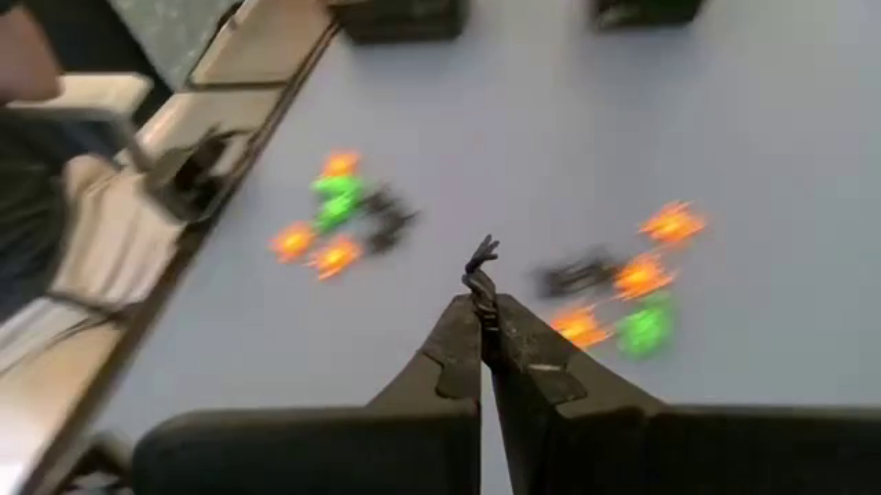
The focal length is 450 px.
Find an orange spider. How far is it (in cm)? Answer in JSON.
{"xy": [675, 224], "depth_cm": 27.7}
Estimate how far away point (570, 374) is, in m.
0.067
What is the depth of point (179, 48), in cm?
210.5
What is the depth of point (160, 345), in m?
0.298
